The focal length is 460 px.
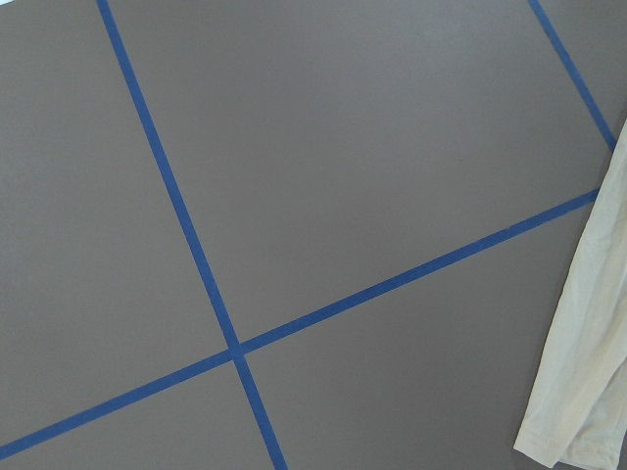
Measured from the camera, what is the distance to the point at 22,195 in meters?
0.412

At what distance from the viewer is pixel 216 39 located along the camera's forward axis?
1.456 feet

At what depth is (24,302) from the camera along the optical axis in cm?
39.7

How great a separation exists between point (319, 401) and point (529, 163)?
294mm

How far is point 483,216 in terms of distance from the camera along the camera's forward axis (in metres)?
0.422

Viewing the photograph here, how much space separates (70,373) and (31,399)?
0.037 metres

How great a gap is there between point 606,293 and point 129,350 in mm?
424

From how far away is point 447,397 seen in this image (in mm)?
394

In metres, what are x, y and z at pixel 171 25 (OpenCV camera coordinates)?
(-0.139, -0.207, 0.445)

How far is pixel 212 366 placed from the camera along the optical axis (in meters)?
0.392

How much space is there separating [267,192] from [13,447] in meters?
0.304

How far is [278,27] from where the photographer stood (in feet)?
1.469

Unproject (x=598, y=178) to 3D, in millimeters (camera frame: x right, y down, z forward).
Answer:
(269, -56, 431)

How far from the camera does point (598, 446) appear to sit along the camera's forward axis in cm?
38.4

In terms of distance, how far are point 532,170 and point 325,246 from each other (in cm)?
20.9

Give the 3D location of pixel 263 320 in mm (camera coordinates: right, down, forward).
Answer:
(-45, 73, 400)

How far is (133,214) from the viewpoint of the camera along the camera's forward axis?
41.3 centimetres

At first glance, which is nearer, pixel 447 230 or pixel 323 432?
pixel 323 432

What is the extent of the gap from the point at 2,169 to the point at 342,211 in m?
0.314

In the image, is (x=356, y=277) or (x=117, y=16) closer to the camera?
(x=356, y=277)

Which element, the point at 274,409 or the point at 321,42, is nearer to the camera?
the point at 274,409
